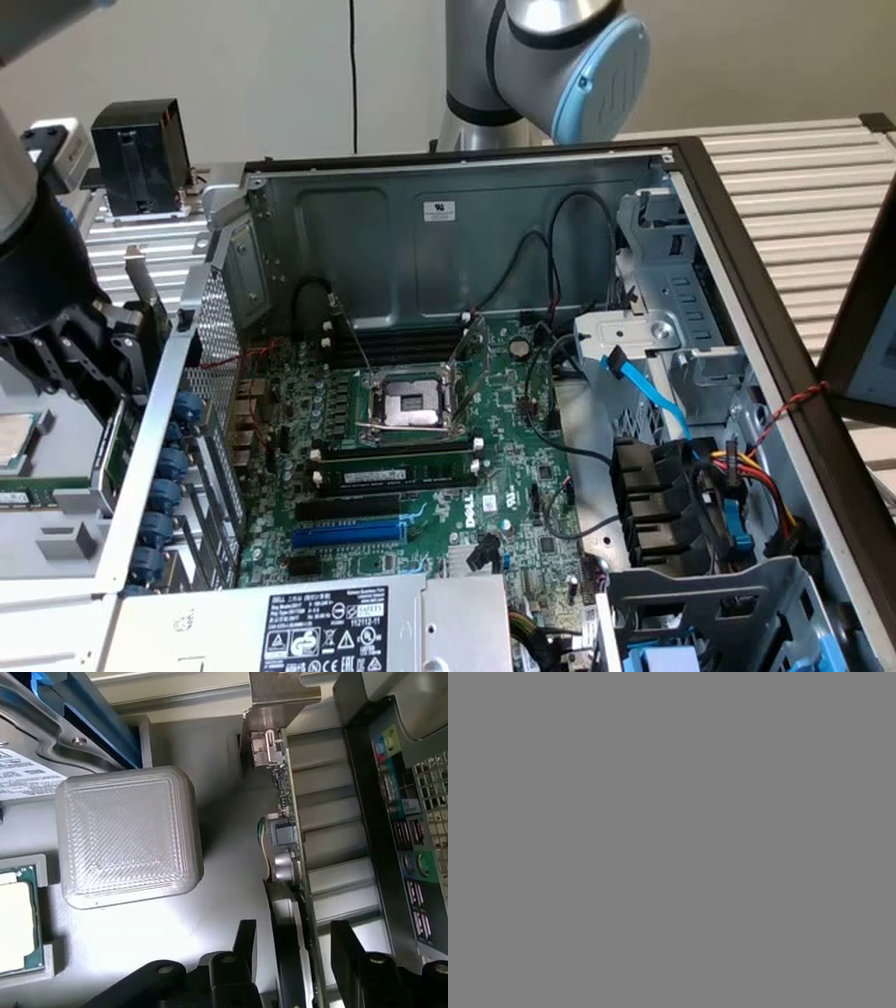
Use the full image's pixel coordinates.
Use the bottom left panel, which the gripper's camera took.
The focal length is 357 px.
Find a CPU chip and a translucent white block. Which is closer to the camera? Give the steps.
CPU chip: pixel (7, 924), depth: about 18.7 cm
Translucent white block: pixel (129, 835), depth: about 7.7 cm
Compare the depths: 7.7 < 18.7
Closer to the camera: translucent white block
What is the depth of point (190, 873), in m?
0.08
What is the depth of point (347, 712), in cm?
21.4
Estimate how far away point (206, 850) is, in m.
0.21
